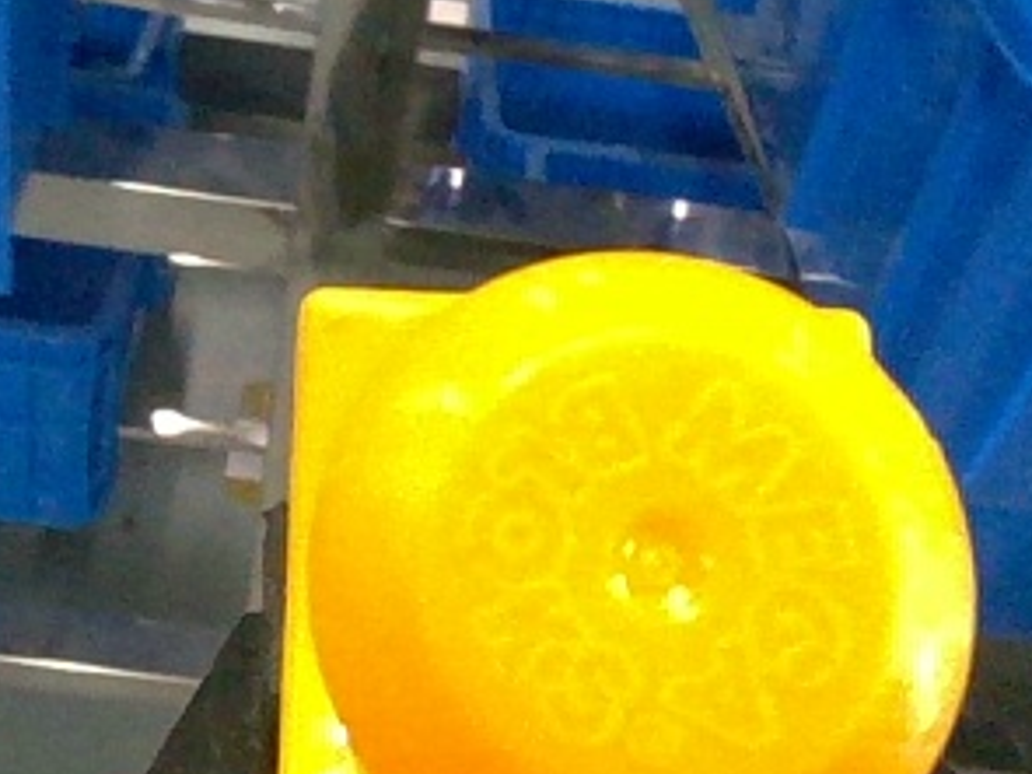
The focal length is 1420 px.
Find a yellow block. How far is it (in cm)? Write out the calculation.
Location: (620, 600)
Opposite edges: (279, 697), (950, 736)
Size in pixels = √((950 - 279)² + (736 - 697)²) = 672 px
Physical size ≈ 3.1 cm
Depth = focal length × physical size / size in pixels = 1420 × 3.1 / 672 = 6.6 cm
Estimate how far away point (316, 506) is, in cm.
7.1
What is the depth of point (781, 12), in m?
0.656
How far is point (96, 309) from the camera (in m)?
0.884
